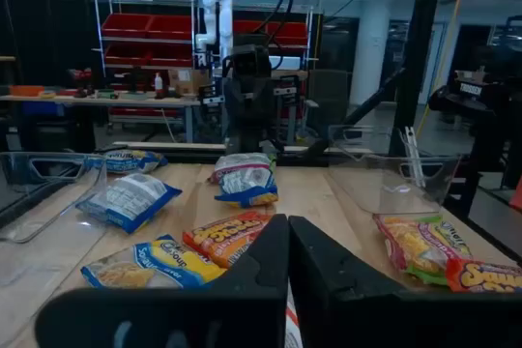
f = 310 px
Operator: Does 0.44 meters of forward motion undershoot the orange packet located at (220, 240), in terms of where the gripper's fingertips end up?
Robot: No.
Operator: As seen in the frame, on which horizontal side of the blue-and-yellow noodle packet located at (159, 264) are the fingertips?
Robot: Right.
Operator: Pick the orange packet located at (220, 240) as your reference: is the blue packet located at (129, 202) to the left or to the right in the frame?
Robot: Left.
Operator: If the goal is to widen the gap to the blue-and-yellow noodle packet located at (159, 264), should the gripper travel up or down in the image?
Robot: Up.
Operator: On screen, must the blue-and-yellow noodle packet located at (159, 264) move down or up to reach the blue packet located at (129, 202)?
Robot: Up.
